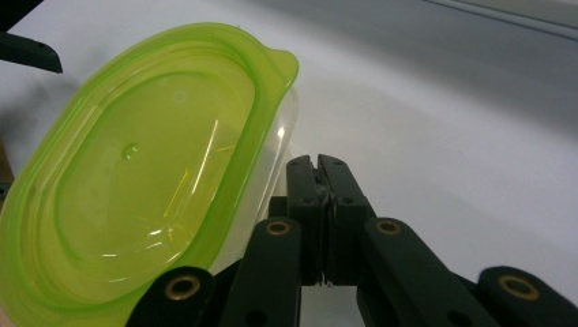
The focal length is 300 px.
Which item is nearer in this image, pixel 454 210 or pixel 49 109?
pixel 454 210

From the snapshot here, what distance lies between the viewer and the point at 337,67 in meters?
0.16

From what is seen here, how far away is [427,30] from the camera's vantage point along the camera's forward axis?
0.15 m

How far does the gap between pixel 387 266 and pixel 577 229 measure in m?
0.09

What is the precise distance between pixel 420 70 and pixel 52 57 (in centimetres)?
24.3

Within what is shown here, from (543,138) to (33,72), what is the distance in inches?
14.90

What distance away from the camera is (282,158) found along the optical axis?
0.14 m

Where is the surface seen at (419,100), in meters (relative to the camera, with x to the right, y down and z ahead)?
(0.062, -0.030, 0.140)

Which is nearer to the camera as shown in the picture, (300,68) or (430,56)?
(430,56)

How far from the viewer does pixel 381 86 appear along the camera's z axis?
0.15 m

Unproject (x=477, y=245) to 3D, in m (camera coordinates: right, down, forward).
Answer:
(0.070, 0.031, 0.108)

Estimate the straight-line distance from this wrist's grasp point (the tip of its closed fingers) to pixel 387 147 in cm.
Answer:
4.5

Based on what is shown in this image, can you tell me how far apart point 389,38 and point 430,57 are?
0.084 ft

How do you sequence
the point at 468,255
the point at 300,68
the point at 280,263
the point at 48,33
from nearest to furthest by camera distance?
the point at 280,263
the point at 468,255
the point at 300,68
the point at 48,33

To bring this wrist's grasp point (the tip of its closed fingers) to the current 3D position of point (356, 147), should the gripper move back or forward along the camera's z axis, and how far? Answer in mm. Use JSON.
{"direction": "forward", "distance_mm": 28}

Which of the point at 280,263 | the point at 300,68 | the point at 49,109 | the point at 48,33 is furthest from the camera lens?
the point at 48,33

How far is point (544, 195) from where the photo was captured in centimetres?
10.8

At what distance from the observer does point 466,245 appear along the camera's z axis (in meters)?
0.11

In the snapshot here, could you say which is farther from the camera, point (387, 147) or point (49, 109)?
point (49, 109)

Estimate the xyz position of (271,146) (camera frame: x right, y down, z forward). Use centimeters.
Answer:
(-0.8, -0.8, 14.8)

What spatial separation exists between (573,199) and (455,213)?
0.125ft

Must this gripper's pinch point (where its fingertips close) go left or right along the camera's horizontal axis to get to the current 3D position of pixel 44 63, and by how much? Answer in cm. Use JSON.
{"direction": "left", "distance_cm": 18.5}

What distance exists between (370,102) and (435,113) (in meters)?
0.03

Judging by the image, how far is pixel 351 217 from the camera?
76mm

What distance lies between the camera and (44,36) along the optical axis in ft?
0.98

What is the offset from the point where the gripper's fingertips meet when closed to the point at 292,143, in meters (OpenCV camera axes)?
(-0.007, -0.016, 0.035)

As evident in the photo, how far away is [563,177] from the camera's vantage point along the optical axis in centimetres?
10.9
